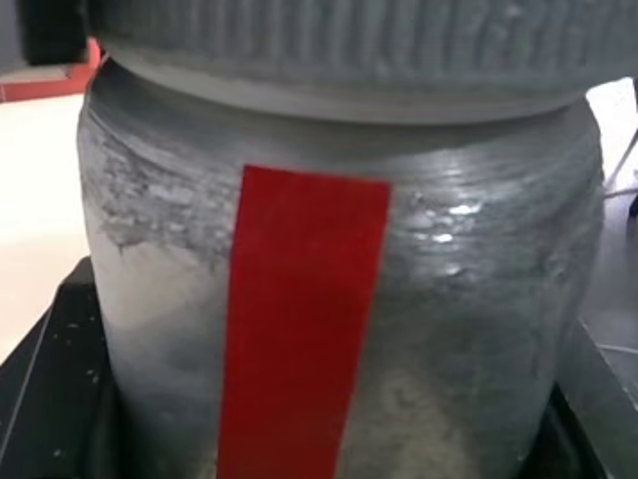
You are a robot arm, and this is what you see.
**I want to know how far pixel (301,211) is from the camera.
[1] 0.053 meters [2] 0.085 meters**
1

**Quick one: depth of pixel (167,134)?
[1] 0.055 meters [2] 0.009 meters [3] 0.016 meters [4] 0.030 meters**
1

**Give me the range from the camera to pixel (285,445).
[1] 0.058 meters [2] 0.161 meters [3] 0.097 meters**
1

